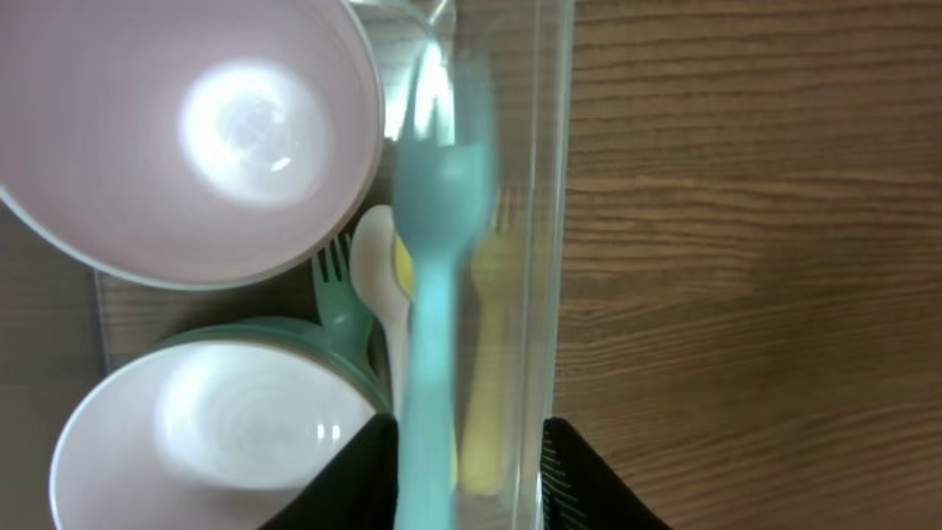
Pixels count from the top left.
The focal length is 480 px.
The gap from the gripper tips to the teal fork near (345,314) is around 15 cm.
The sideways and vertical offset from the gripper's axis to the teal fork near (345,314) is 6 cm to the left and 5 cm down.
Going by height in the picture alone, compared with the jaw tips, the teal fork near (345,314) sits higher.
